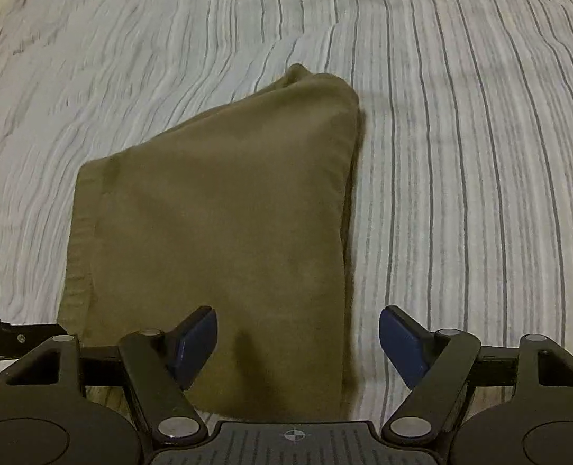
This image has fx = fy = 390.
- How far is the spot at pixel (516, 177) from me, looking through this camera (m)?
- 0.196 m
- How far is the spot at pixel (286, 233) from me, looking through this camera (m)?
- 0.217 m
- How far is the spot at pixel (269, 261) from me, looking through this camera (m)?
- 0.211 m
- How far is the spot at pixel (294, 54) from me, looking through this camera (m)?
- 0.317 m
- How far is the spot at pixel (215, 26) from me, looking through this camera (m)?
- 0.385 m
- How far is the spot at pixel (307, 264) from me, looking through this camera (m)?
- 0.208 m
